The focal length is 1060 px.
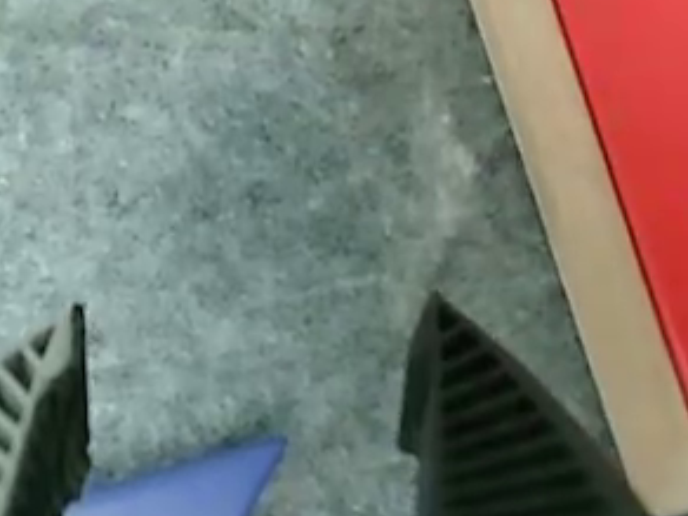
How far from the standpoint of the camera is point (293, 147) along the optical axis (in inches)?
7.17

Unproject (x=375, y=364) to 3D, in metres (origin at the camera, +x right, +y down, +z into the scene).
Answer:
(0.005, 0.018, 0.183)

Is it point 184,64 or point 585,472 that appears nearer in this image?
point 585,472

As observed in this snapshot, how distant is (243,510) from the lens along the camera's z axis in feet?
0.571

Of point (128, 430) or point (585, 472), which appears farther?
point (128, 430)

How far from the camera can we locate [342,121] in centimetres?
18.3

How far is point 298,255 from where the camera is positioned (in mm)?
182

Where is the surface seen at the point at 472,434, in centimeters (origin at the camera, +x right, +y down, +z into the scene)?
(1.2, 1.7, 10.8)

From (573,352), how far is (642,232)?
24 millimetres

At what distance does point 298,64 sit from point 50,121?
44 millimetres

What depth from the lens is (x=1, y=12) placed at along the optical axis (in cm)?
17.8

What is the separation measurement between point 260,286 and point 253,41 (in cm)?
4.2

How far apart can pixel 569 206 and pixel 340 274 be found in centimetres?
3.9

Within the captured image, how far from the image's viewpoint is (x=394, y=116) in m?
0.183

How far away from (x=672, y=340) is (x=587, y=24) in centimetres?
5.2

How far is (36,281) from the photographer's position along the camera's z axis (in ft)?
0.587

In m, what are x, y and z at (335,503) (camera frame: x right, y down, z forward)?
(-0.002, 0.041, 0.183)

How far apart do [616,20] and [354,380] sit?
2.88 inches

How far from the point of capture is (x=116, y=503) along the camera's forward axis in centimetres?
17.2

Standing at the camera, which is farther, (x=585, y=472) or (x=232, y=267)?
(x=232, y=267)

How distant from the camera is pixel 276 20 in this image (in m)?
0.182
